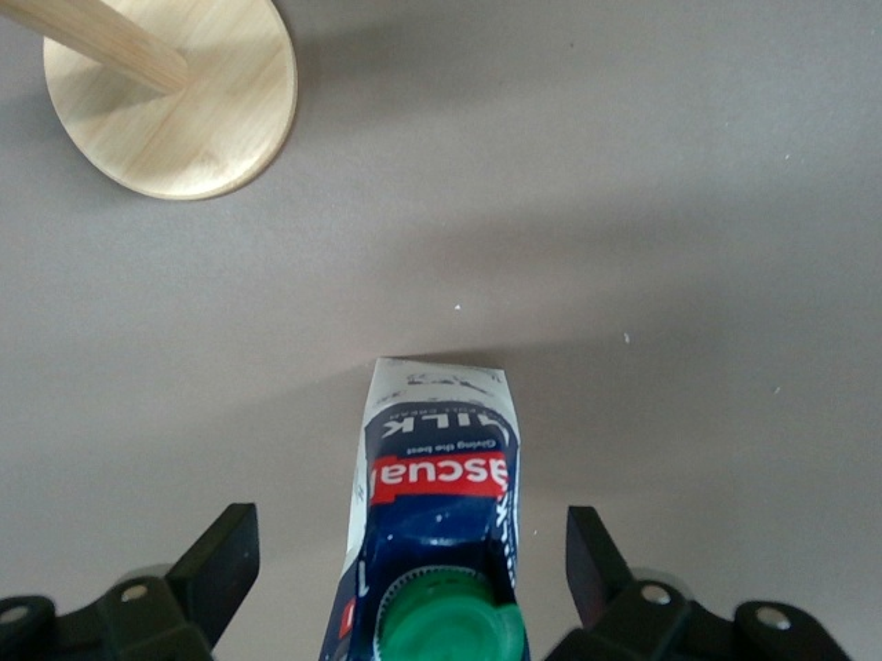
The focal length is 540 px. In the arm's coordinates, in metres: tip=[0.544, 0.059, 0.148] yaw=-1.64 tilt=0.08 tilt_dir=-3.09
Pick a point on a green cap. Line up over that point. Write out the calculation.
Green cap: at (443, 618)
Spot straight below the gripper: (411, 538)
Error right in the image: about 0.009 m
Error up in the image: about 0.004 m
Image right, in the arm's axes = (cos(yaw), sin(yaw)) = (cos(-1.64), sin(-1.64)) = (-0.069, -0.998)
Image up, in the arm's axes = (-sin(yaw), cos(yaw)) = (0.998, -0.069)
Move = error right * image right + error up * image up = 0.009 * (-0.069, -0.998) + 0.004 * (0.998, -0.069) = (0.003, -0.009) m
Target = tip + move = (0.544, 0.059) + (0.003, -0.009) = (0.547, 0.050) m
Distance to move = sqrt(0.003^2 + (-0.009)^2) = 0.009 m
Lined up before the move (within 0.02 m)? 0.009 < 0.02, so yes
